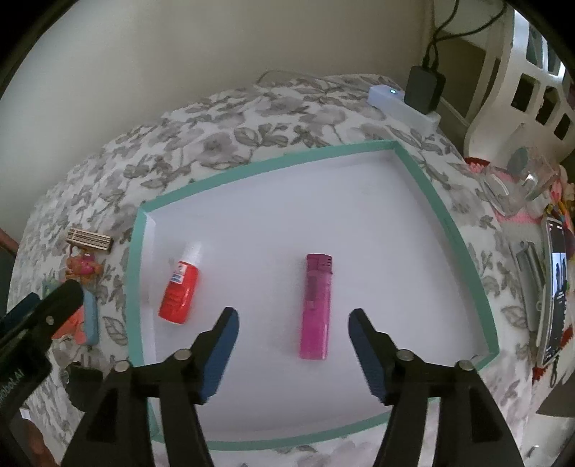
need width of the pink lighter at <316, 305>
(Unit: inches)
About 0.8 in across.
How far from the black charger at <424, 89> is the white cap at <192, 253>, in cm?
Just about 33.6 cm.
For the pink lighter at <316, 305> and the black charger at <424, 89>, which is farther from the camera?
That's the black charger.
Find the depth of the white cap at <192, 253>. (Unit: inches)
Roughly 7.0 in from the viewpoint.
